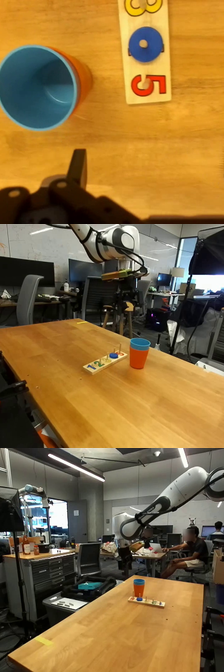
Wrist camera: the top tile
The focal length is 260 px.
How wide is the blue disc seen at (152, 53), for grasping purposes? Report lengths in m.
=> From the image, the width of the blue disc seen at (152, 53) is estimated at 0.038 m.
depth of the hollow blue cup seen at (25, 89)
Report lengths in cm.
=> The distance between the lens and the hollow blue cup seen at (25, 89) is 28.9 cm.
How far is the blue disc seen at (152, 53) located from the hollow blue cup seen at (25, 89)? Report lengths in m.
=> From the blue disc seen at (152, 53) to the hollow blue cup seen at (25, 89) it is 0.147 m.
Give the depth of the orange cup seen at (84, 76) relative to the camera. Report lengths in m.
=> The orange cup seen at (84, 76) sits 0.284 m from the camera.
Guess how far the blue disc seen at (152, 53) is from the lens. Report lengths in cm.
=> The estimated depth of the blue disc seen at (152, 53) from the camera is 29.1 cm.
